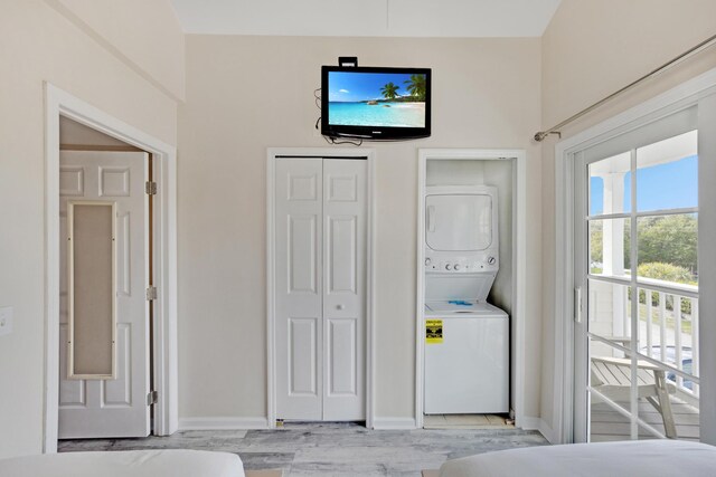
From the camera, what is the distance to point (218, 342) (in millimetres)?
2508

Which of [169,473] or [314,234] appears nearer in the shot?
[169,473]

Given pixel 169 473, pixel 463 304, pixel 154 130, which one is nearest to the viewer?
pixel 169 473

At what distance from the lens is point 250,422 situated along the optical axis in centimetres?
251

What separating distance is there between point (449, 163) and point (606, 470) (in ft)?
8.36

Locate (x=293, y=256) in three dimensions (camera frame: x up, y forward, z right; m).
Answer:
(-0.13, 2.54, -0.48)

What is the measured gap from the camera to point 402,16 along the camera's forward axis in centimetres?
238

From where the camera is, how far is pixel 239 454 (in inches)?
89.3

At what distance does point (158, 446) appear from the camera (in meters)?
2.31

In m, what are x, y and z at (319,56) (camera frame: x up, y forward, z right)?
(1.33, 2.49, -0.28)

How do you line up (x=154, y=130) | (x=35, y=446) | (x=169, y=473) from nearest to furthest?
(x=169, y=473) < (x=35, y=446) < (x=154, y=130)

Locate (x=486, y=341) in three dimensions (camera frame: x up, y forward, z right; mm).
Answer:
(-791, 2633, 984)

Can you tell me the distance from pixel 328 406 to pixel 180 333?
3.96 feet

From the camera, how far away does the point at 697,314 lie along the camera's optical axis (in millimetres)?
1416

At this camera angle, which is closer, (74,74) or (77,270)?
(74,74)

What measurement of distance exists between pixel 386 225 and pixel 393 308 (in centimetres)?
62

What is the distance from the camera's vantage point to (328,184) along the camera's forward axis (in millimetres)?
2535

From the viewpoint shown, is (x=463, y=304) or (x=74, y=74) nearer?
(x=74, y=74)

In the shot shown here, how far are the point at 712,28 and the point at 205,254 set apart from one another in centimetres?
290

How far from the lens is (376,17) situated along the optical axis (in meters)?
2.39

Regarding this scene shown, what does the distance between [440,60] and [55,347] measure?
2.79 meters

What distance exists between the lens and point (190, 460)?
2.91 feet

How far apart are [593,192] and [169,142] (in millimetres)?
2807
